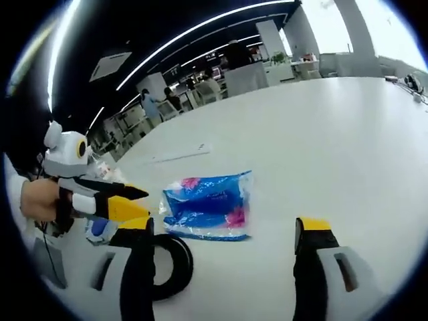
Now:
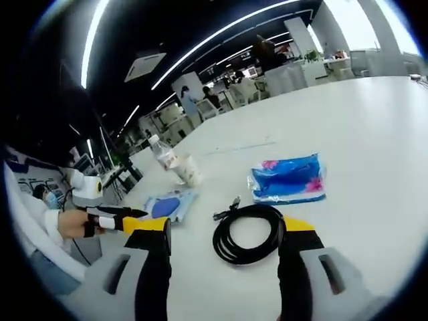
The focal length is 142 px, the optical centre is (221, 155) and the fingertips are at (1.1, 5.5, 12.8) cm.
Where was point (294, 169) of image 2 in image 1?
[209, 196]
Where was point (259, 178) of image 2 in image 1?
[172, 202]
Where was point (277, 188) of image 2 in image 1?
[191, 217]
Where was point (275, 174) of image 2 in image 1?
[187, 200]
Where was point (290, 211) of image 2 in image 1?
[201, 250]
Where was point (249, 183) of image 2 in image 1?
[161, 207]
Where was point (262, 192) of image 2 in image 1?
[175, 220]
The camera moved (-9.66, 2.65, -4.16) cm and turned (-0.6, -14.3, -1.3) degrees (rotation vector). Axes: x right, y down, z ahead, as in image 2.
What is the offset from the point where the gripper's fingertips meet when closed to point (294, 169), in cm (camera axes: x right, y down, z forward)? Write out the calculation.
In image 1: (209, 196)
Lens distortion: too large to triangulate
Depth ≈ 21.5 cm
Right of the camera ≈ 12.3 cm
Down from the camera ≈ 2.3 cm
From the fingertips = (right, down, depth) - fingertips = (12.3, 2.3, 21.5) - (1.1, 5.5, 12.8) = (11.2, -3.2, 8.7) cm
Between the fingers? no
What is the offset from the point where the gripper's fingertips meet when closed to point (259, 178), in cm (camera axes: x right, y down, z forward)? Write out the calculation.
In image 1: (172, 202)
Lens distortion: too large to triangulate
Depth ≈ 25.3 cm
Right of the camera ≈ 7.1 cm
Down from the camera ≈ 4.3 cm
From the fingertips = (right, down, depth) - fingertips = (7.1, 4.3, 25.3) - (1.1, 5.5, 12.8) = (6.0, -1.2, 12.5) cm
Between the fingers? no
